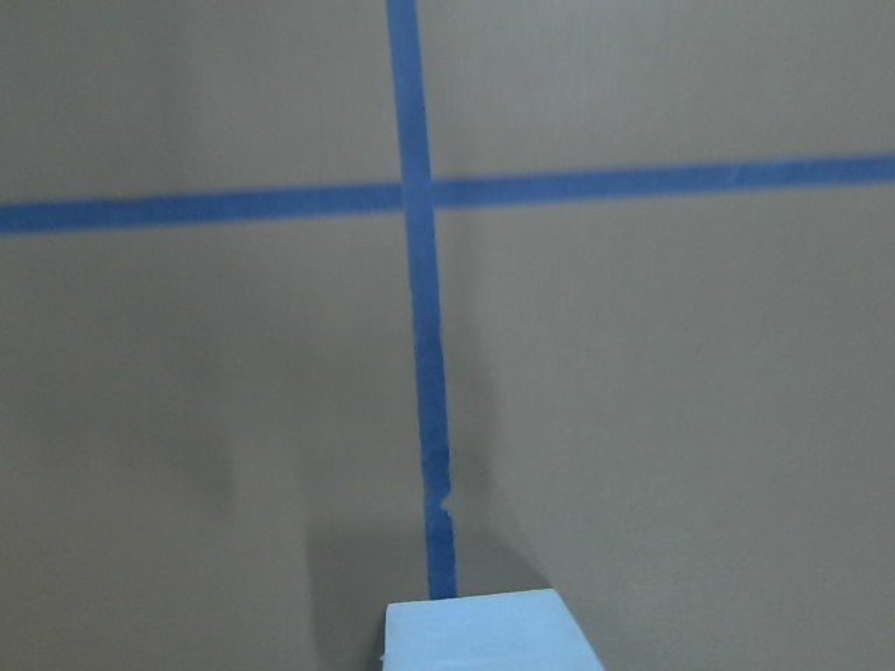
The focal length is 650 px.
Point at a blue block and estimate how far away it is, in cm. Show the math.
Location: (518, 629)
Edge pixels: (386, 630), (579, 630)
Size in pixels = 579 − 386 = 193 px
Physical size ≈ 5.9 cm
Depth = focal length × physical size / size in pixels = 650 × 5.9 / 193 = 19.9 cm
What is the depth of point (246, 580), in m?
0.218
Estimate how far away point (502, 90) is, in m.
0.217
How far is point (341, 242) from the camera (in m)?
0.216
